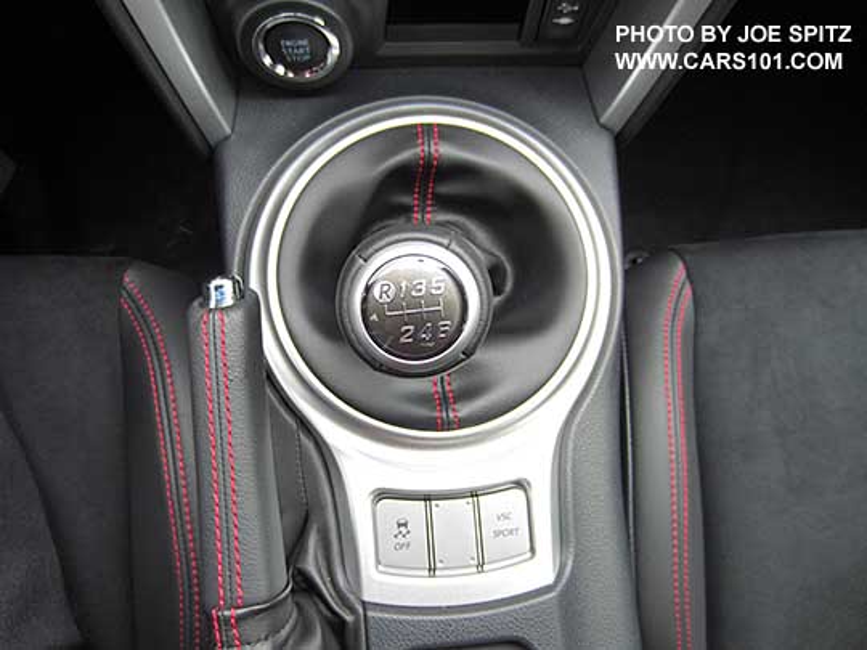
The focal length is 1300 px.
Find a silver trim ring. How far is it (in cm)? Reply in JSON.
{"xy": [323, 394], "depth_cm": 61.3}
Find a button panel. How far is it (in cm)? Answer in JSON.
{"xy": [453, 532], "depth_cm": 61.1}
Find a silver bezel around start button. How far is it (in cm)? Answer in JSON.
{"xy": [284, 69], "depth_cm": 61.2}
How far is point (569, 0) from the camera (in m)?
0.600
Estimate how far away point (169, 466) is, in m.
0.615
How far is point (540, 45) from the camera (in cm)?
63.3
